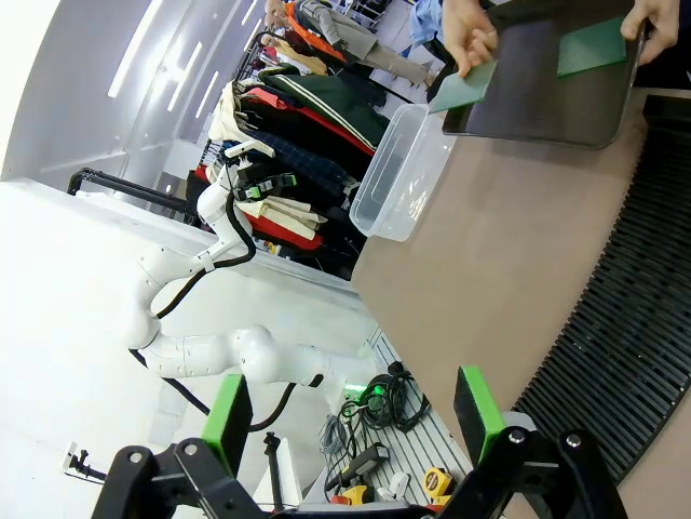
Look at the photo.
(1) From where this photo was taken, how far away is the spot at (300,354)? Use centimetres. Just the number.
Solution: 102.7
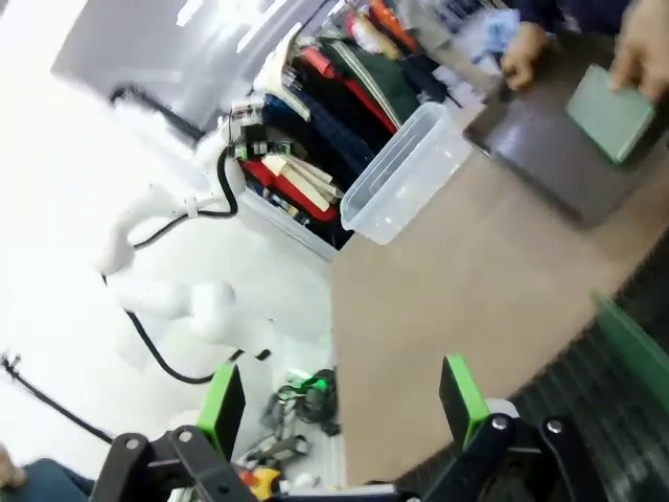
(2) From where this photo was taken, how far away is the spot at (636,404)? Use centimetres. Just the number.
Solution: 19.9
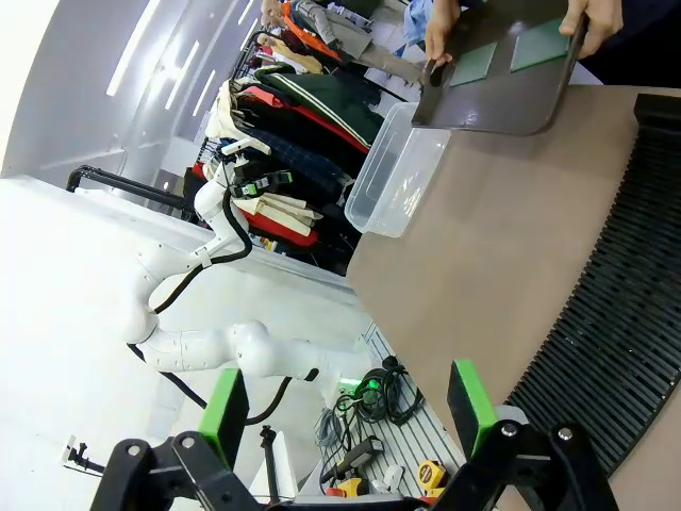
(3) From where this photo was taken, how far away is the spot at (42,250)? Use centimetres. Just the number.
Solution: 170.4
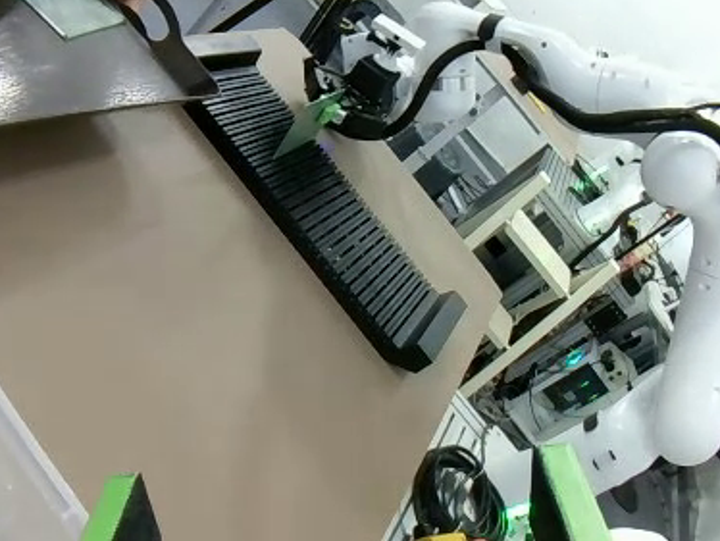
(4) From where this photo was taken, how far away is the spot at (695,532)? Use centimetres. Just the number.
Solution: 322.7
